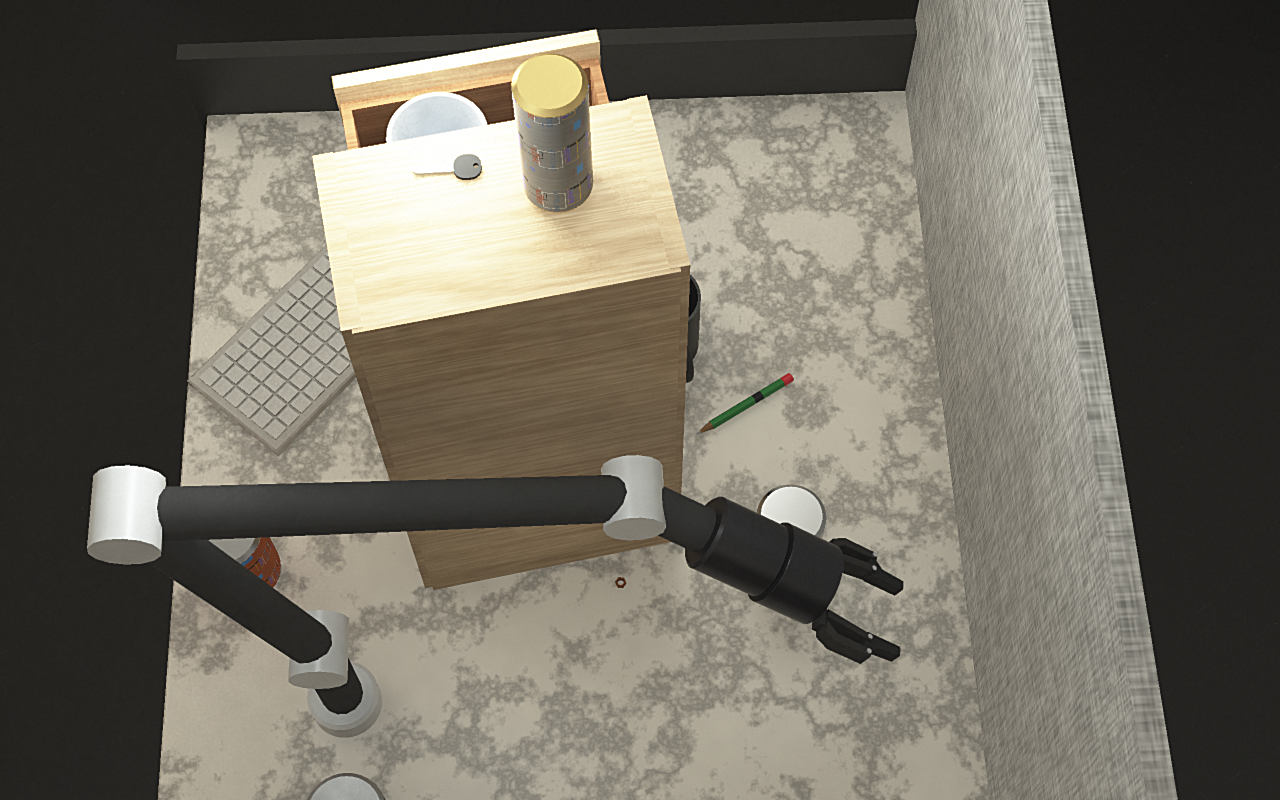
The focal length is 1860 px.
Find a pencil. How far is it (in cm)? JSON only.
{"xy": [747, 403], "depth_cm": 192.7}
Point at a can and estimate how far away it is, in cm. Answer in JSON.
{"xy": [553, 131], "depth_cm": 128.9}
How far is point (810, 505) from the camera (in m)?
1.757
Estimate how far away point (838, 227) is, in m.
2.028
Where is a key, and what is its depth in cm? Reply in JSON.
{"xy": [458, 167], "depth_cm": 140.5}
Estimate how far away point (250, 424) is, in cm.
191.5
